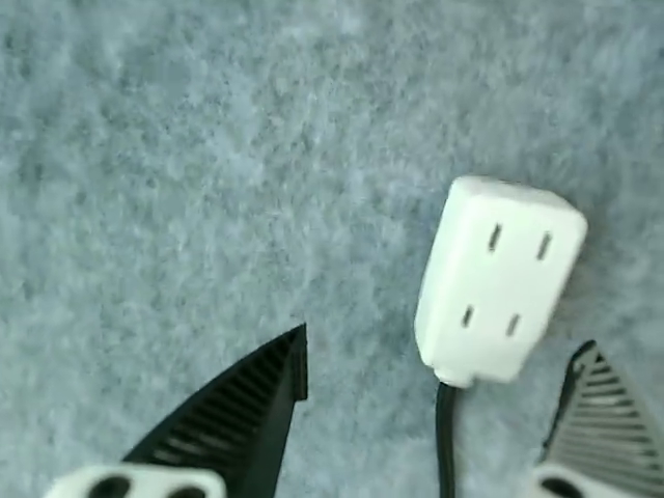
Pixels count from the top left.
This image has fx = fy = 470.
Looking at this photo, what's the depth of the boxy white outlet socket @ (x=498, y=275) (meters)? 0.126
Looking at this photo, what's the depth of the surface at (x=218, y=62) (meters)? 0.127
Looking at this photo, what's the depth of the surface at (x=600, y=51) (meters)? 0.122
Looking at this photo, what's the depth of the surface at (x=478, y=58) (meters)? 0.124
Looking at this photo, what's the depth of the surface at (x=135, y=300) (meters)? 0.156
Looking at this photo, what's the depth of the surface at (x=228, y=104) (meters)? 0.131
